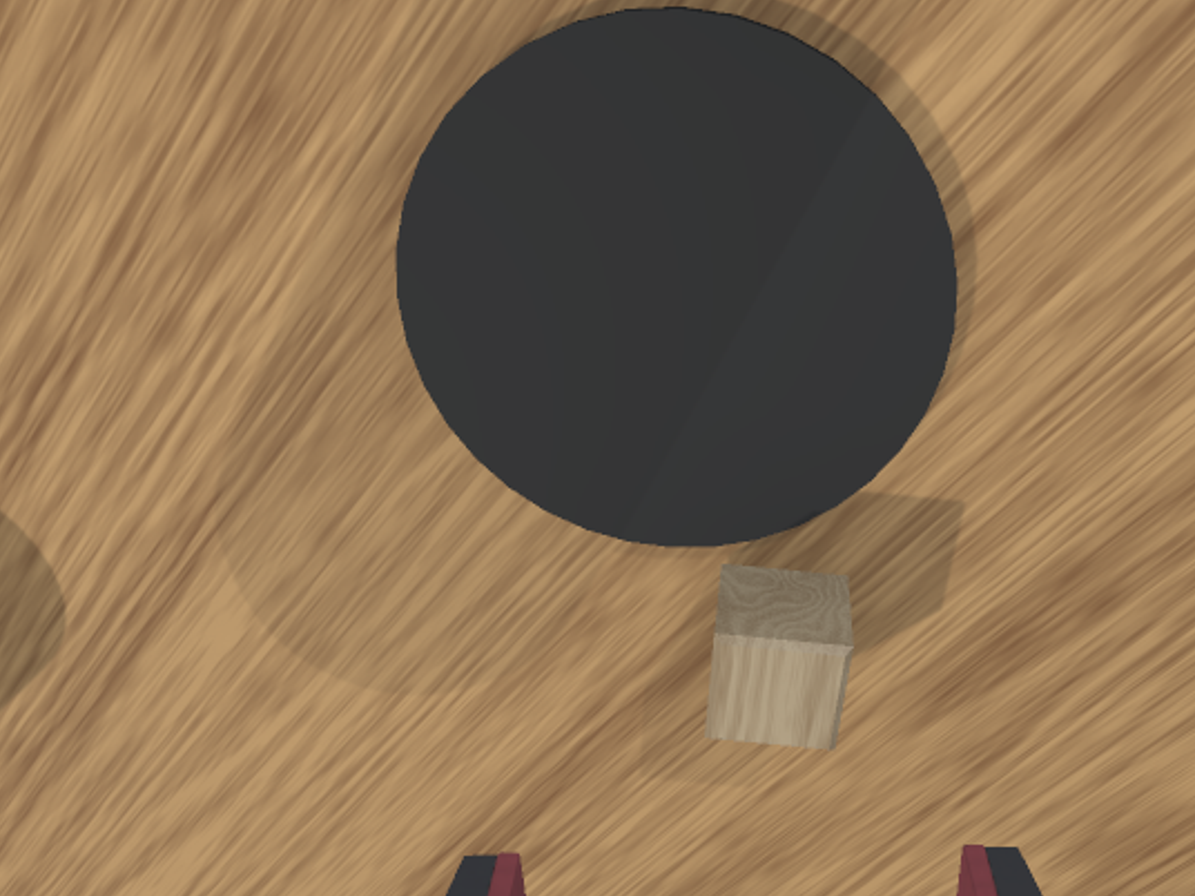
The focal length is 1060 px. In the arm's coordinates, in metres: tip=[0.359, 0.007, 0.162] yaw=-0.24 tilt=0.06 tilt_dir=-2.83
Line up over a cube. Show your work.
Cube: pixel (779, 656)
Where the gripper would land: (763, 430)
Offset right in the picture ≈ 0.004 m
Offset up in the picture ≈ -0.036 m
Picture right, in the arm's axes = (cos(yaw), sin(yaw)) = (cos(-0.24), sin(-0.24)) = (0.971, -0.238)
Picture up, in the arm's axes = (-sin(yaw), cos(yaw)) = (0.238, 0.971)
Move = offset right × picture right + offset up × picture up = 0.004 × (0.971, -0.238) + (-0.036) × (0.238, 0.971) = (-0.005, -0.036) m
Target = tip + move = (0.359, 0.007) + (-0.005, -0.036) = (0.354, -0.029) m
Distance to move = √((-0.005)² + (-0.036)²) = 0.036 m
Lined up already (within 0.02 m)? 0.036 ≥ 0.02, so no
